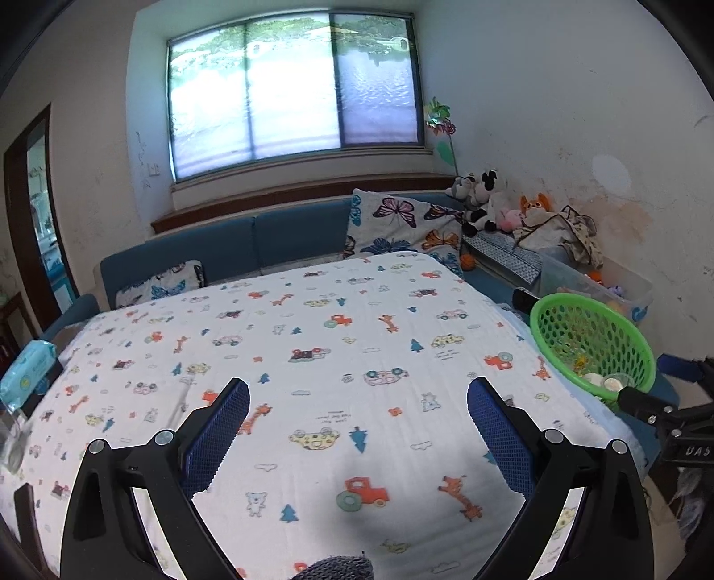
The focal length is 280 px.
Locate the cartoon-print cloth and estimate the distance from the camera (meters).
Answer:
(339, 338), 0.404 meters

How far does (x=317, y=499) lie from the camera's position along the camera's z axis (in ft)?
0.64

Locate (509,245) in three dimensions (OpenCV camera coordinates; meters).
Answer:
(0.701, -0.268, 1.095)

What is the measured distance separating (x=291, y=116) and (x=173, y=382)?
2.04 m

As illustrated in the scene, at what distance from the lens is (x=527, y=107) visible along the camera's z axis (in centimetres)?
88.5

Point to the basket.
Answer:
(594, 330)

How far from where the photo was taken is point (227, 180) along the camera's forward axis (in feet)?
5.63

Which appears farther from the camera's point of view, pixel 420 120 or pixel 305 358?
pixel 420 120

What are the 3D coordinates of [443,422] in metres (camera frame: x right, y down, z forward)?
(0.091, 0.124, 0.258)

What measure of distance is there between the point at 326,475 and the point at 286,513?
5.4 centimetres

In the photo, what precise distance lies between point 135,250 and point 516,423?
1.72 m

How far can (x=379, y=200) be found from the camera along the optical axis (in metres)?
1.26

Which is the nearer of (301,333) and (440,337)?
(440,337)

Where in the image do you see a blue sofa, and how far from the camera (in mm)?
[250, 240], 1279 mm

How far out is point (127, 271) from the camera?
1155 mm

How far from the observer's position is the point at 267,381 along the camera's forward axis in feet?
1.09

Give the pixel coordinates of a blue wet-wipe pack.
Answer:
(27,370)

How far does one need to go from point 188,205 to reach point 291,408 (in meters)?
2.05

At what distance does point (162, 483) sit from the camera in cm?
4.4

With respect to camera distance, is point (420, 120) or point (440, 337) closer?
point (440, 337)

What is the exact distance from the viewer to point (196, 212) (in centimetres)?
141.4
